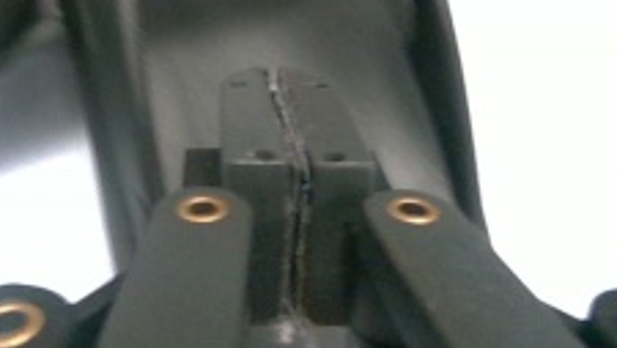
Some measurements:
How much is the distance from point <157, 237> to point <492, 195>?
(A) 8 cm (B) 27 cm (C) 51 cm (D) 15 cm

(D)

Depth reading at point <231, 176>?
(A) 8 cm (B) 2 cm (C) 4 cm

(A)

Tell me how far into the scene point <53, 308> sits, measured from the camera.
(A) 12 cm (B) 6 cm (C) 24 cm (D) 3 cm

(B)

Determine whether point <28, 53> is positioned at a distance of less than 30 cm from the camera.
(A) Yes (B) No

(A)

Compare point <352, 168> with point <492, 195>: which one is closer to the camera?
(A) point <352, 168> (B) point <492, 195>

(A)

